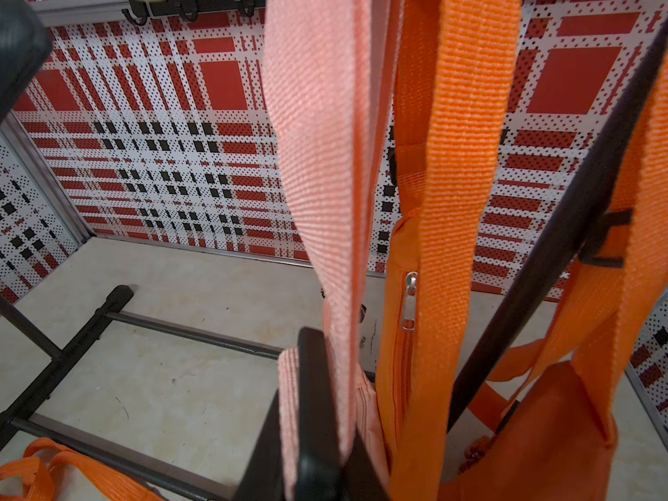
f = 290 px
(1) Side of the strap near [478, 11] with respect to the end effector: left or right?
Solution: right
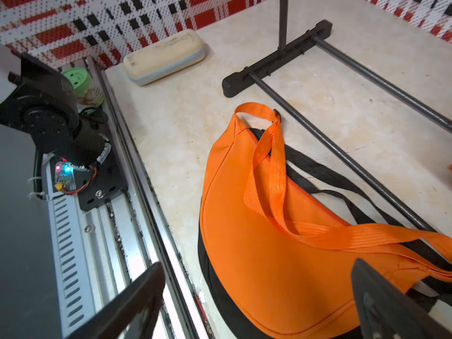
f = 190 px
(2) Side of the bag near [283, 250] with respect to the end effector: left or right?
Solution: right
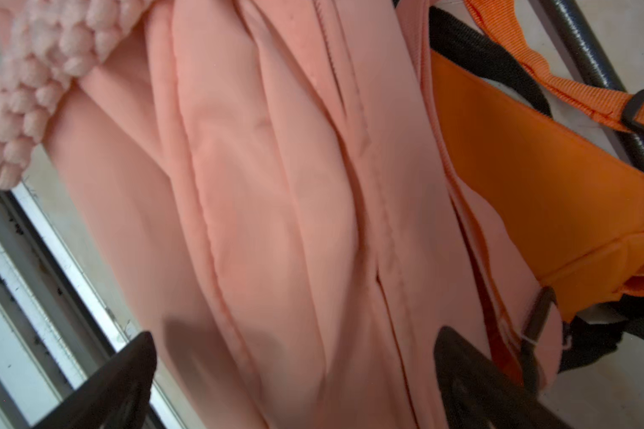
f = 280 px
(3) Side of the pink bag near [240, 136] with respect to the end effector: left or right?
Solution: left
